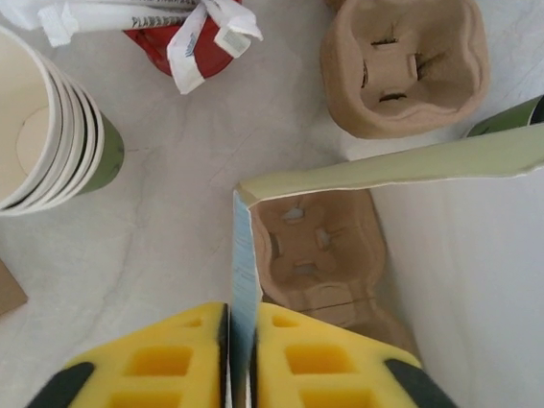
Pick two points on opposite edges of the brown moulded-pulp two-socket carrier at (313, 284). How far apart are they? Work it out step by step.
Actual span ≈ 9.2 cm
Endpoints: (270, 297), (383, 263)
Span in pixels = √((383 − 270)² + (297 − 263)²) = 118 px
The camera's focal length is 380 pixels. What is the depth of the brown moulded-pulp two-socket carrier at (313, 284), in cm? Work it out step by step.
Depth = focal length × actual span ÷ span in pixels = 380 × 9.2 ÷ 118 = 29.6 cm
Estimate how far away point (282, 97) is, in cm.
34.4
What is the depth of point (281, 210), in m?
0.326
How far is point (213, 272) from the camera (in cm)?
33.7
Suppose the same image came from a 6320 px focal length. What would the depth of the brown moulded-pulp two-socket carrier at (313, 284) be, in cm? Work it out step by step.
Depth = focal length × actual span ÷ span in pixels = 6320 × 9.2 ÷ 118 = 492.7 cm
